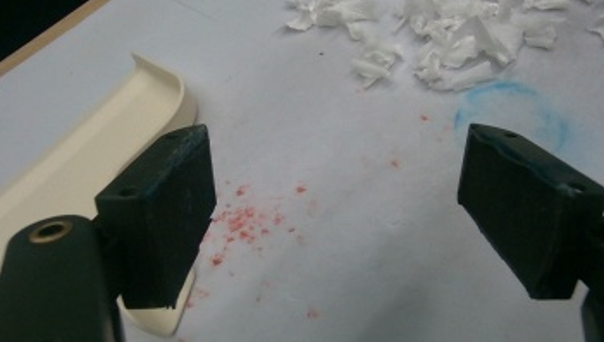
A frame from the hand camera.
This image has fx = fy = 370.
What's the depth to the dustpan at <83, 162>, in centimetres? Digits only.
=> 24.5
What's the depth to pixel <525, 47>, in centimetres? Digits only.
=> 18.3
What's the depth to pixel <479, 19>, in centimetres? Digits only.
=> 18.6
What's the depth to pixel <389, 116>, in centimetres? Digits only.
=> 18.7
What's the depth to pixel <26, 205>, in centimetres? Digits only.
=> 24.0
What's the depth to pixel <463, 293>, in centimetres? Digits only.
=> 13.1
